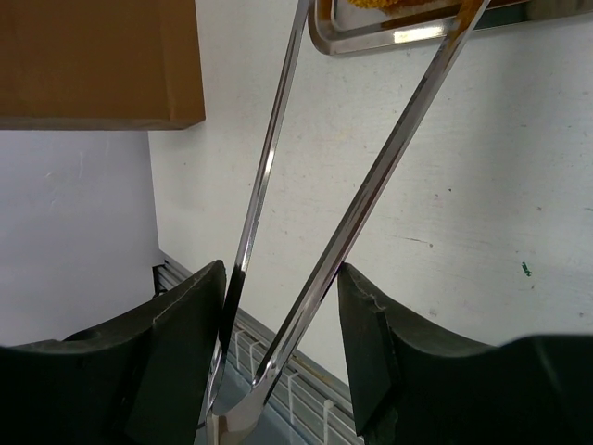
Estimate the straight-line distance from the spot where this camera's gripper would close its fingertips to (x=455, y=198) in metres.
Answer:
0.140

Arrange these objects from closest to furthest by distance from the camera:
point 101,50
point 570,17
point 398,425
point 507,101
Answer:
point 398,425 < point 570,17 < point 507,101 < point 101,50

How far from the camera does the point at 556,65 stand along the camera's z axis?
177mm

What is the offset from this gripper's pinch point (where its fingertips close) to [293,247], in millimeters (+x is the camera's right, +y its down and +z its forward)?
(2, 4, 247)

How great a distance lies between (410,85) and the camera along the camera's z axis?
0.813ft

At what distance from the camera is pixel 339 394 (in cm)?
36.6

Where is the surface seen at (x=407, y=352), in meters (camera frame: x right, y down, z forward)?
(0.019, 0.021, 0.061)

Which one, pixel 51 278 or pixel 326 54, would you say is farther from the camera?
pixel 51 278

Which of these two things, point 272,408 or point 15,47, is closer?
point 15,47

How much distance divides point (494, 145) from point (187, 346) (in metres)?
0.197

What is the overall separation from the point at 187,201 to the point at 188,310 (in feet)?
1.969

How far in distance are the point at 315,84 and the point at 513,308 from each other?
0.787 feet

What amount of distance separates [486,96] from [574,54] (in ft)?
0.141

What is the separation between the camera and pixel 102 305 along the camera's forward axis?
2.889 ft

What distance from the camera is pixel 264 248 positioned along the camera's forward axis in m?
0.451

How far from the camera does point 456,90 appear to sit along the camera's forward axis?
8.69 inches

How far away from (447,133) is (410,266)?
0.321 feet

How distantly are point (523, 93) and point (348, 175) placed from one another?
144 millimetres

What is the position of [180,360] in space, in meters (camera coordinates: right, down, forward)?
(-0.030, 0.034, 0.092)

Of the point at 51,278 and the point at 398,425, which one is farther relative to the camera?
the point at 51,278

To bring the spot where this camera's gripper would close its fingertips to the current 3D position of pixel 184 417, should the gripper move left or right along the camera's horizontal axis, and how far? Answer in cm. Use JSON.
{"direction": "left", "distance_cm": 2.4}

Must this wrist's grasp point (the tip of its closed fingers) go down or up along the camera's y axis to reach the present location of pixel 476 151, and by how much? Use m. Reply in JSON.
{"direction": "up", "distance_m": 0.062}

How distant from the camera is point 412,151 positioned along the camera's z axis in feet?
0.832

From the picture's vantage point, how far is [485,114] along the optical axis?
8.22 inches

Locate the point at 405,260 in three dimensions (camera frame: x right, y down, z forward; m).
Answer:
(0.081, 0.024, 0.271)

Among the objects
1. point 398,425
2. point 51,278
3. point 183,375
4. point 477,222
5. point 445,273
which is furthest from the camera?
point 51,278

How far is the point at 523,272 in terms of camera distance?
20.3 cm
